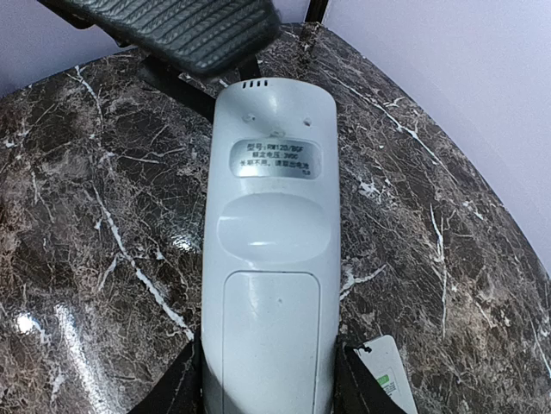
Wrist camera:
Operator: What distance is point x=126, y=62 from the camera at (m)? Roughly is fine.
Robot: roughly 0.39 metres
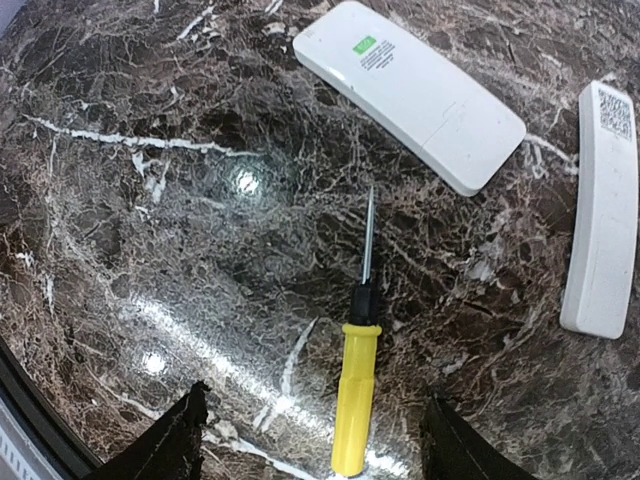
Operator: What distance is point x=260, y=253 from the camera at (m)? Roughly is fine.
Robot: roughly 0.18 metres
